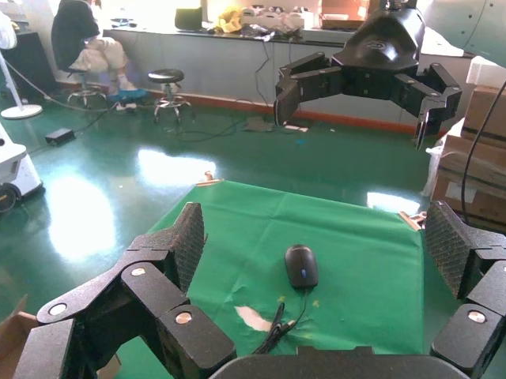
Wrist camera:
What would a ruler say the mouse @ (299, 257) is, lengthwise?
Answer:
Around 0.095 m, longest side.
